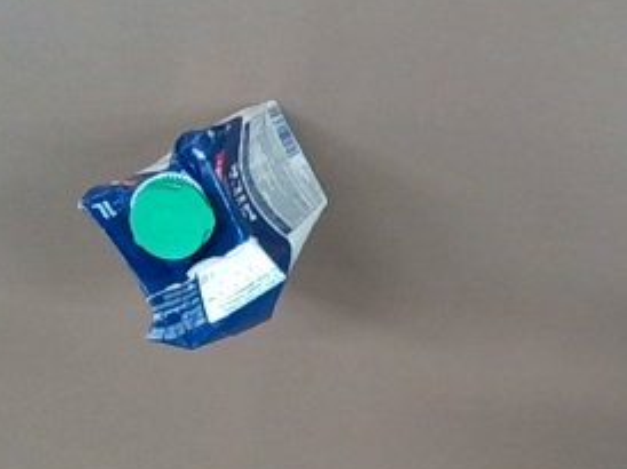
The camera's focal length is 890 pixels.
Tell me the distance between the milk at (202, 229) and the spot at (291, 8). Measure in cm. The distance is about 22.4 cm.
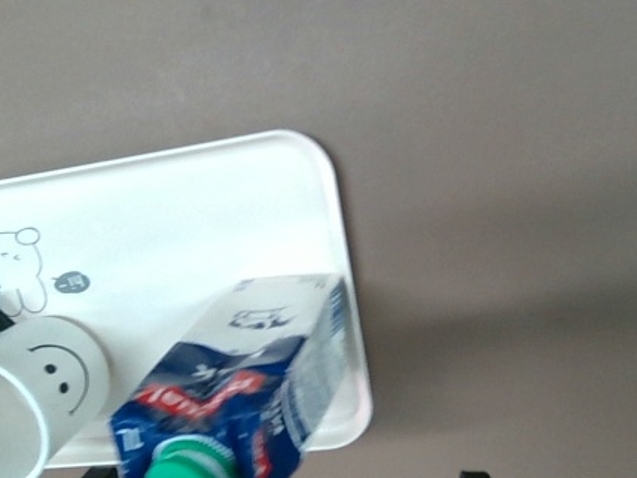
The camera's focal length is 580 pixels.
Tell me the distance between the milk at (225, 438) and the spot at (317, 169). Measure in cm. The distance is about 20.1 cm.
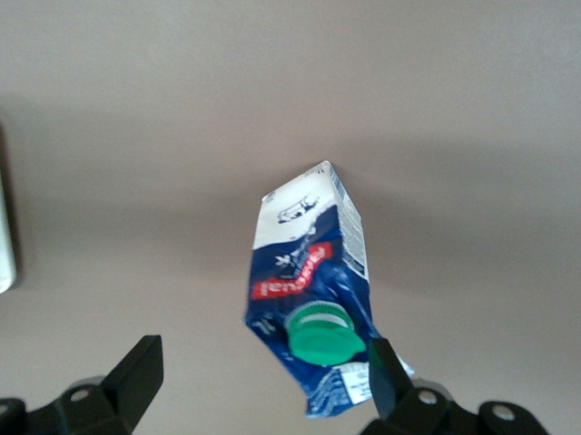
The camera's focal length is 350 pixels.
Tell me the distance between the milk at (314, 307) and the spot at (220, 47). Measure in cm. The distance is about 24.7 cm.
